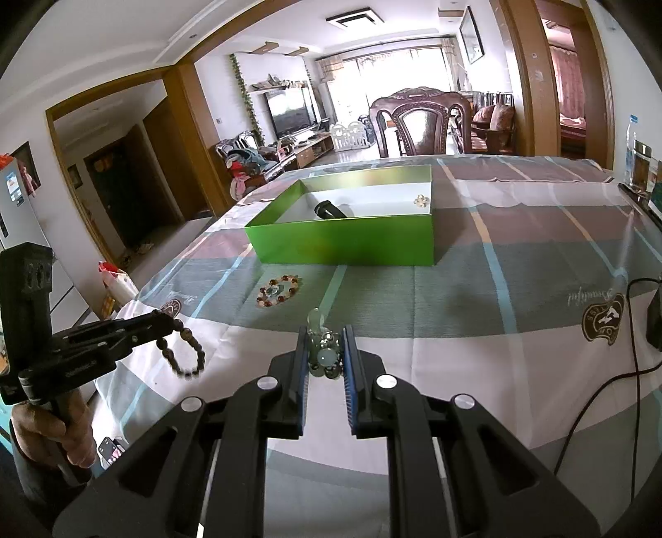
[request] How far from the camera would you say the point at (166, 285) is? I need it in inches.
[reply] Approx. 18.1 inches.
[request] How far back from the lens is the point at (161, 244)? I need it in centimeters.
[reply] Approx. 333.9 centimeters.
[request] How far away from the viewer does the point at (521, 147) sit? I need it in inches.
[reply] Approx. 63.8 inches.
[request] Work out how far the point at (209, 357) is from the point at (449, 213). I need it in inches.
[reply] Approx. 16.7 inches.
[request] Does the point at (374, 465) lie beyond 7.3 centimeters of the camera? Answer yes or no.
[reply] Yes.
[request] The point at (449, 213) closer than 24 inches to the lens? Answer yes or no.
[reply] Yes.
